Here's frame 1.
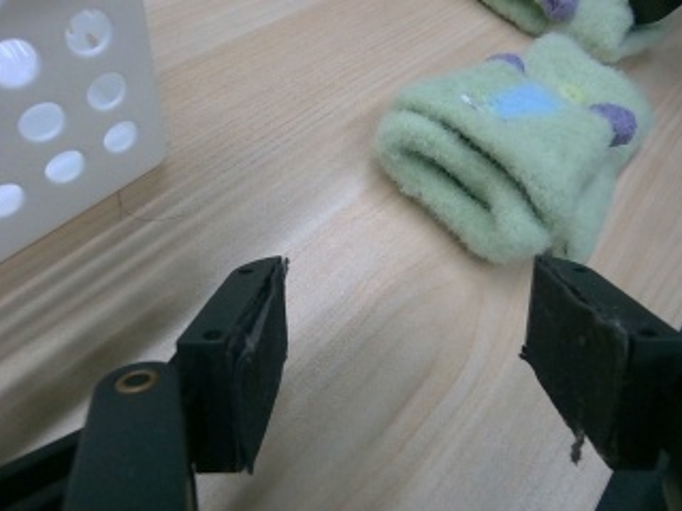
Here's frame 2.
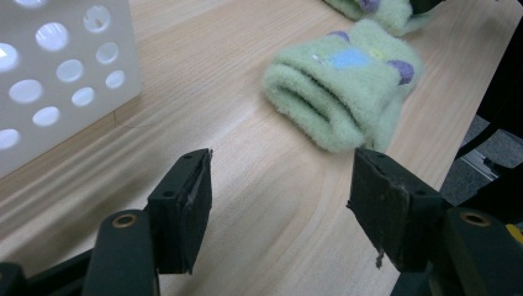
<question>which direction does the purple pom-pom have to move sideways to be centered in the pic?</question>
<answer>left</answer>
